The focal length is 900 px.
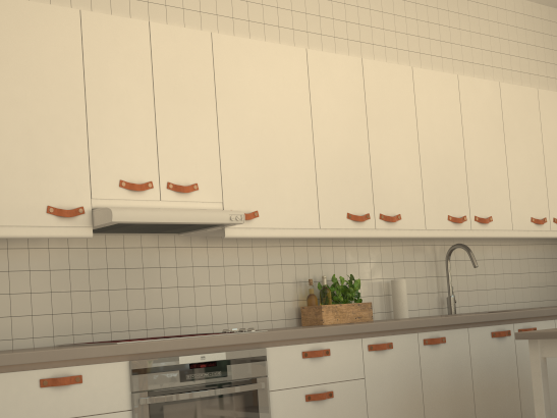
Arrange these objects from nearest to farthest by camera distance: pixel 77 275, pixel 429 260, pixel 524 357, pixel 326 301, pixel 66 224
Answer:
1. pixel 66 224
2. pixel 77 275
3. pixel 326 301
4. pixel 524 357
5. pixel 429 260

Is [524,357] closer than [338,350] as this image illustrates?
No

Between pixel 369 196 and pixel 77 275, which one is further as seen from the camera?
pixel 369 196

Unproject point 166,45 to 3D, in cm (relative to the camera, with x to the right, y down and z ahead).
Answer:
(-50, -73, 405)

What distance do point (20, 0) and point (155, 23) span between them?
0.64 m

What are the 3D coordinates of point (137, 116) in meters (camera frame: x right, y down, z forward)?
(-0.61, -0.40, 3.89)

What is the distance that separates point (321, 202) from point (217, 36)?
97cm

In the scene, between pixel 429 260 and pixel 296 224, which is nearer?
pixel 296 224

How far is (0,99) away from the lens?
11.4 ft

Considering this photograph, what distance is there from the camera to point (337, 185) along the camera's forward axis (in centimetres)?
464

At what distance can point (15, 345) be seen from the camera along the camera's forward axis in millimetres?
3719

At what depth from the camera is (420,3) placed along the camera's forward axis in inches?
208

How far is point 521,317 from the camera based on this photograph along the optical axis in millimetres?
5084

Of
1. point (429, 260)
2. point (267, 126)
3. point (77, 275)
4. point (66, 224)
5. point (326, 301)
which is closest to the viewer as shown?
point (66, 224)

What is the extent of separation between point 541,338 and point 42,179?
208 cm

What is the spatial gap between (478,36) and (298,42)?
59.1 inches

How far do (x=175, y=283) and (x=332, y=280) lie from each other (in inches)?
37.1

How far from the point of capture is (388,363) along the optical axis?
4382mm

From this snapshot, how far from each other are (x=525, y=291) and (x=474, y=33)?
5.80 ft

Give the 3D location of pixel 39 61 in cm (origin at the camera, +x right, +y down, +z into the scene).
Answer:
(-96, -59, 361)

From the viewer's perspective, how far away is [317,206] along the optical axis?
4523 mm

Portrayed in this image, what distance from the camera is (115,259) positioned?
4098 millimetres

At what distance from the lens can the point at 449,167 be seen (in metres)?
5.25
